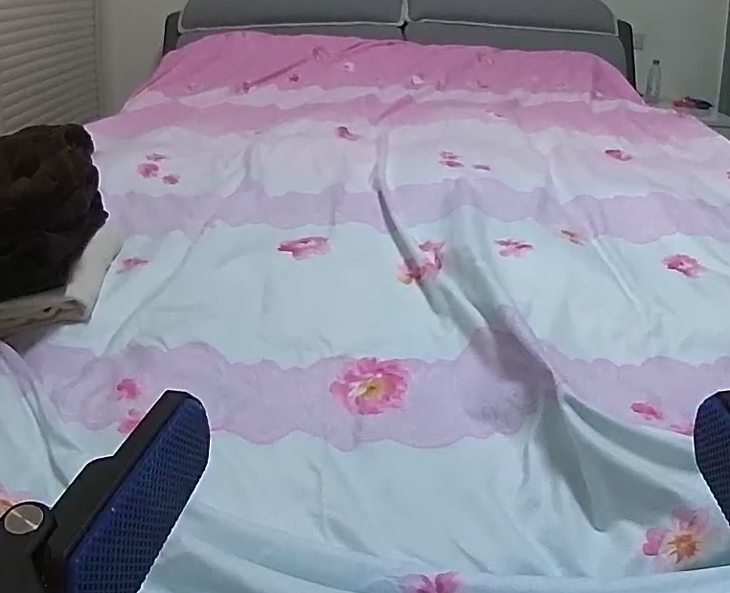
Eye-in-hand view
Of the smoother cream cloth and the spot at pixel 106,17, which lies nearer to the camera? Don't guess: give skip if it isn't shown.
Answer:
The closer one is the smoother cream cloth.
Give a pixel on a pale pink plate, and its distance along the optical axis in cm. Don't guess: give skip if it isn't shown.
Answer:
skip
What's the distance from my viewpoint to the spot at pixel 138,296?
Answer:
It's 67.1 cm away.
